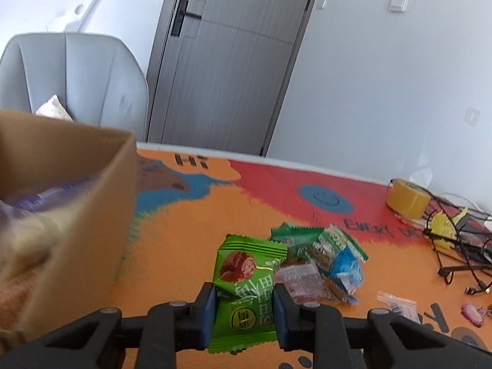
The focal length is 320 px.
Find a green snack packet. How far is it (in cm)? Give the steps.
Location: (246, 264)
Edge pixels: (239, 349), (253, 238)
Apparent span = sqrt((253 - 239)**2 + (349 - 238)**2) = 112 px
True span ~ 5.5 cm
Depth = focal length * true span / apparent span = 320 * 5.5 / 112 = 15.7 cm
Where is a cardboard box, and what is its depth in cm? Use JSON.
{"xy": [6, 153], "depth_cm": 22.7}
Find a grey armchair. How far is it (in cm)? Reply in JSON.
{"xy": [93, 73], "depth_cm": 75.2}
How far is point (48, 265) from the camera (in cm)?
10.4
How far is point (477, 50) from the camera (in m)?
0.667
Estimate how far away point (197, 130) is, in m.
1.925
